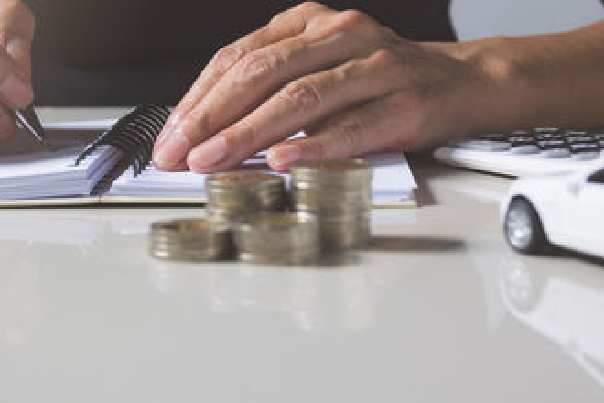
the spiral binding wire depth from viewpoint:
24.1 inches.
the spiral notebook depth (from camera):
21.4 inches.
the spot at pixel <258, 143> distance to camera:
22.5 inches.
